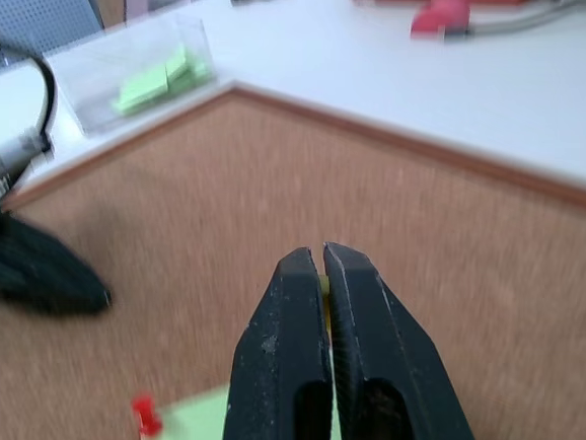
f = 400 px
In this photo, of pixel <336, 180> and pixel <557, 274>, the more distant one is pixel <336, 180>.
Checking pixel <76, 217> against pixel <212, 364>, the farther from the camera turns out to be pixel <76, 217>.
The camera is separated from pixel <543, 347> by 13.3 cm.
